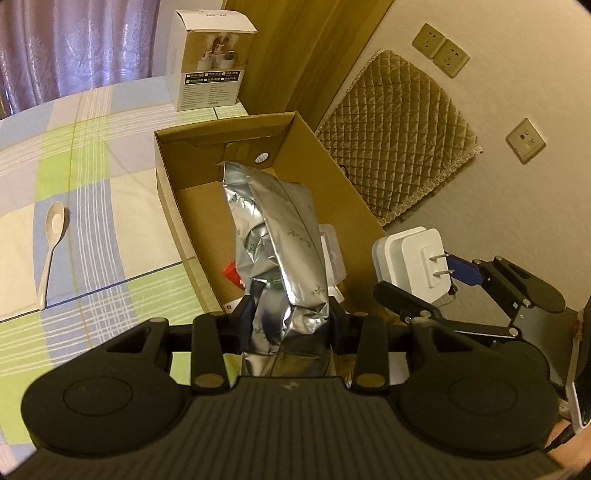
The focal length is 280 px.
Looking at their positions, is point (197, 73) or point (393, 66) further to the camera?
point (393, 66)

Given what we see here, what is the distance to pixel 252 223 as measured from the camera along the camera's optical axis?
5.04 inches

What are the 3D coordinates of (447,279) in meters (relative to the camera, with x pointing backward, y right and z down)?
(-0.200, 0.128, 0.035)

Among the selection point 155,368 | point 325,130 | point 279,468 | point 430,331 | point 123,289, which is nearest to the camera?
point 279,468

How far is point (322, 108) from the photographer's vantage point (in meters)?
0.95

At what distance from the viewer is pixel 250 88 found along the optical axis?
69.9cm

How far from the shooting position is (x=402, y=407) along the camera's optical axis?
4.9 centimetres

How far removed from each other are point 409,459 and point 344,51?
0.94 m

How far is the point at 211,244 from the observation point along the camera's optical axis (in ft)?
1.25

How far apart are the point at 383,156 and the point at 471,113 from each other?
294mm

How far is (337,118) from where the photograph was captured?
0.84 m

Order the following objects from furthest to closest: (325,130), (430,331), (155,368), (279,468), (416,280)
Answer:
(325,130) > (416,280) > (430,331) > (155,368) > (279,468)

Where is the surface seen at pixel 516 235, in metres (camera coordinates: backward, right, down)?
(-0.555, 0.598, -0.006)

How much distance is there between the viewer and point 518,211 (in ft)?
1.75

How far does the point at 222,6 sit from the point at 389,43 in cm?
51.2

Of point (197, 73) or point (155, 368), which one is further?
point (197, 73)

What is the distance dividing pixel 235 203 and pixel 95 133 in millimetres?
452

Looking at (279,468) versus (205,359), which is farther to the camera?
(205,359)

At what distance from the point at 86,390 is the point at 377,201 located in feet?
2.74

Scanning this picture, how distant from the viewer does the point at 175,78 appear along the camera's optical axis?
435 mm

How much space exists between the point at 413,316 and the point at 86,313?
0.36 meters

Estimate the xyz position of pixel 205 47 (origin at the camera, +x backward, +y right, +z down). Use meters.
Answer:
(-0.374, -0.147, -0.324)

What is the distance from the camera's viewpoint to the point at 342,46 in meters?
0.69
